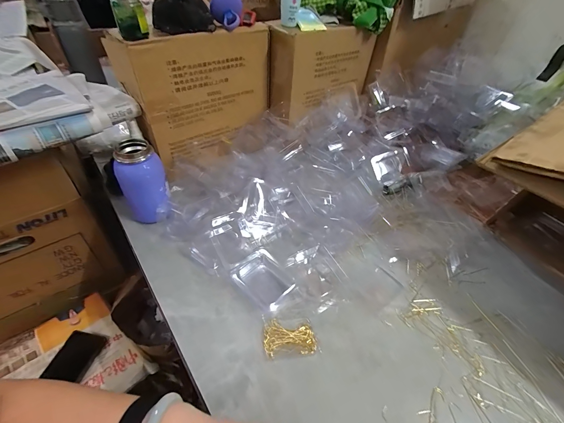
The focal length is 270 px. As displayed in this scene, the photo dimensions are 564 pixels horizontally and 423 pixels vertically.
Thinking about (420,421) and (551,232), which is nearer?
(420,421)

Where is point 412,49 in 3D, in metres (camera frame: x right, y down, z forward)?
(0.361, -0.448, 0.754)

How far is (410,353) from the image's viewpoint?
14.51 inches

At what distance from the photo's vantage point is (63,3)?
675 mm

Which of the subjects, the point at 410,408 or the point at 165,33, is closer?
the point at 410,408

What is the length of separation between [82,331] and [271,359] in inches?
20.72

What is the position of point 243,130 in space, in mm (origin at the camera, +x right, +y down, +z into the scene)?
(-88, -184, 618)

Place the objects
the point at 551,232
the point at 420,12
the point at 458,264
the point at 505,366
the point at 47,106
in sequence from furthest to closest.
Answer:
the point at 420,12
the point at 551,232
the point at 458,264
the point at 47,106
the point at 505,366

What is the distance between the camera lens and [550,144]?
0.386 meters

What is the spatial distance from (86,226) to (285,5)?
63.3 cm

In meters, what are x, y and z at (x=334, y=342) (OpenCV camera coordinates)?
(0.071, 0.179, 0.372)

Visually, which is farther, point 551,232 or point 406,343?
point 551,232

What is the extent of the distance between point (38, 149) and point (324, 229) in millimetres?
479

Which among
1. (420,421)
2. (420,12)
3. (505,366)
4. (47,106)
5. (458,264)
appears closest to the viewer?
(420,421)

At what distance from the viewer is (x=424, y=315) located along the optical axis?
0.412 metres

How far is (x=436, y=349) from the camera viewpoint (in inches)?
14.80

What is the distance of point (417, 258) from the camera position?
49.3cm

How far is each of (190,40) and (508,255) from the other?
27.72 inches

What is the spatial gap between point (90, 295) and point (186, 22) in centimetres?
67.0

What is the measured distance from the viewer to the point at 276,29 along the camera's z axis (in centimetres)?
55.6

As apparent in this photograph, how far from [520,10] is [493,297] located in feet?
2.533

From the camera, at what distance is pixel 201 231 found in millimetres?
480

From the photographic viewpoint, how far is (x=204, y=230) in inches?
18.93
